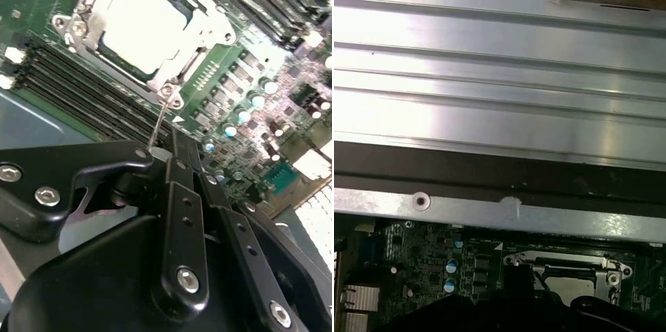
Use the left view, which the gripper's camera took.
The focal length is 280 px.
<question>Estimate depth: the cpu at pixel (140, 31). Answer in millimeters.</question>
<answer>About 170mm.</answer>
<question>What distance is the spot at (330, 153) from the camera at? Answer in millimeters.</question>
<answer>About 196mm.</answer>
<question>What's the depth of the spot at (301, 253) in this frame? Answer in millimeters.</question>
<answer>About 101mm.</answer>
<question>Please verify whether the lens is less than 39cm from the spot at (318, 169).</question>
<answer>Yes.</answer>
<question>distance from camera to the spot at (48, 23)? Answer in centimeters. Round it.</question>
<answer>About 17cm.</answer>
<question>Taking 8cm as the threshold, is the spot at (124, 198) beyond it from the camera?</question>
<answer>Yes.</answer>
